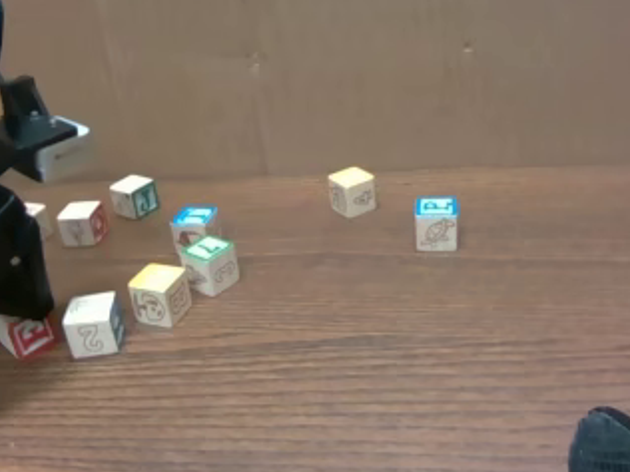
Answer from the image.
Which way should the camera pan to bring the lettered cube located at (210, 255) to the middle of the frame: right or left?
left
The arm nudges the numbered cube located at (94, 313) directly toward the lettered cube located at (210, 255). In which image direction does the numbered cube located at (94, 313) move, left or right?
right
Tapping the numbered cube located at (94, 313) on its right edge sends it which way, toward the centre or away from the centre of the image?
away from the centre
